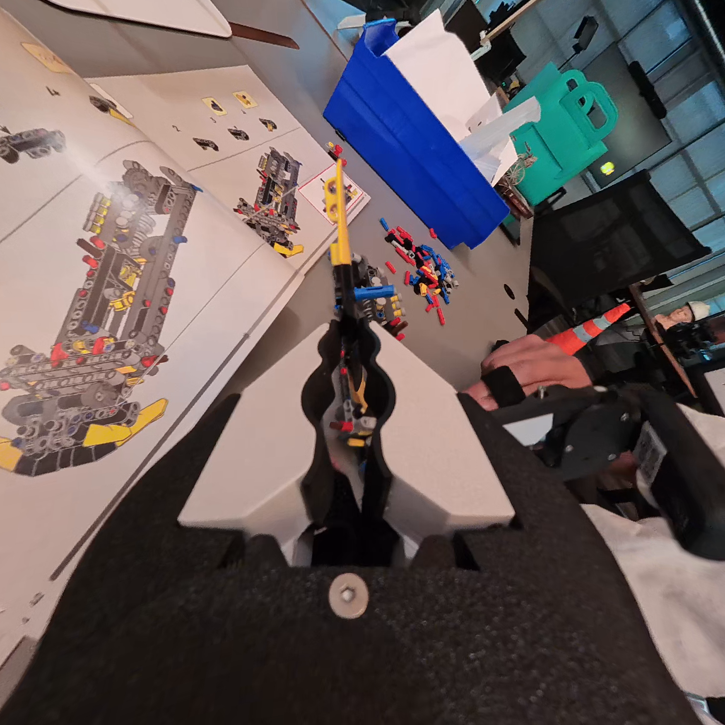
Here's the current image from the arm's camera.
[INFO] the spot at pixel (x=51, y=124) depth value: 152 mm
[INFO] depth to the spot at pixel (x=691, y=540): 188 mm
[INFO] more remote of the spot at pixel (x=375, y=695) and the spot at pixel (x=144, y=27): The spot at pixel (x=144, y=27)
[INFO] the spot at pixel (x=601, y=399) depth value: 233 mm
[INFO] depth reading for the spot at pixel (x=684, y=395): 2897 mm
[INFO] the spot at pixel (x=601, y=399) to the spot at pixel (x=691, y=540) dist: 87 mm
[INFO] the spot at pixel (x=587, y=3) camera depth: 4733 mm
